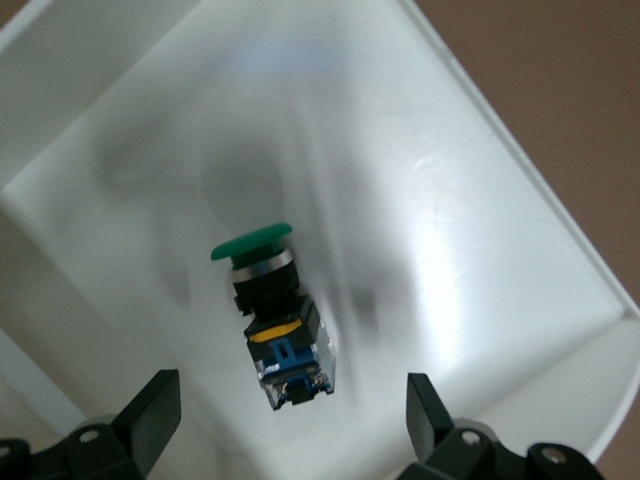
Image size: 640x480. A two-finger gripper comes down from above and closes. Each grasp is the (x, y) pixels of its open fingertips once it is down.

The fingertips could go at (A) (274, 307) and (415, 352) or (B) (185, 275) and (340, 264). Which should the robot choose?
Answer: B

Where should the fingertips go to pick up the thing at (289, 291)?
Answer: [[232, 319], [334, 291]]

